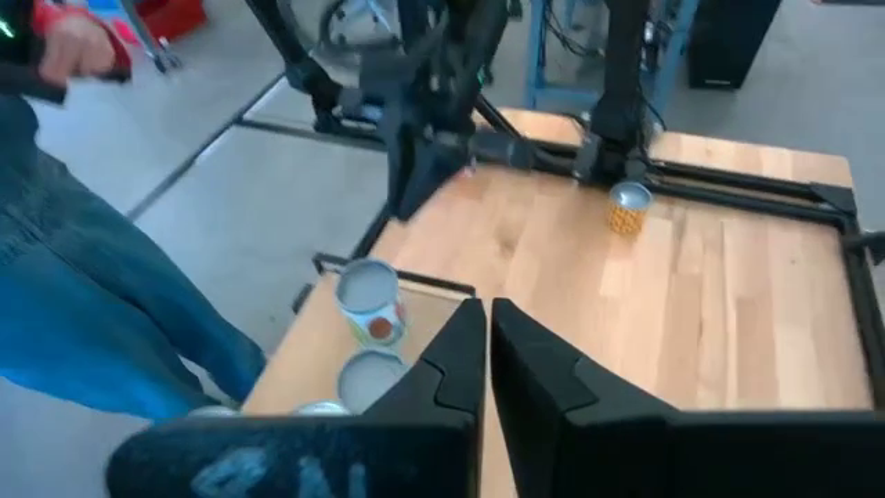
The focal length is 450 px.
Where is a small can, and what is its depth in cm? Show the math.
Pixel: (628, 195)
Edge pixels: (627, 234), (632, 182)
Span in pixels = sqrt((632 - 627)^2 + (234 - 182)^2) = 52 px
Actual span ≈ 8.7 cm
Distance = focal length * actual span / span in pixels = 450 * 8.7 / 52 = 75.3 cm
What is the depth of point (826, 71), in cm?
246.8
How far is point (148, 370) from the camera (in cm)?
102.8
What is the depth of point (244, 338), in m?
1.40
